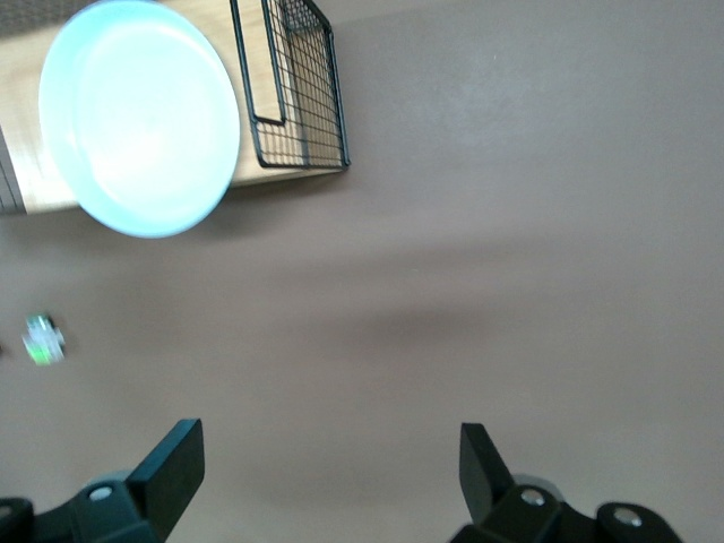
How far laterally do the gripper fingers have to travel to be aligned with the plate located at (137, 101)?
Left by 183 mm.

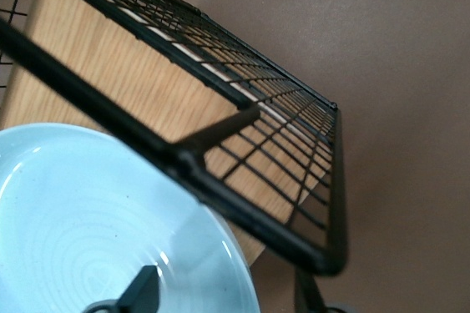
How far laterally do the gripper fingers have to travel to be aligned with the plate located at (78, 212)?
Left by 79 mm.

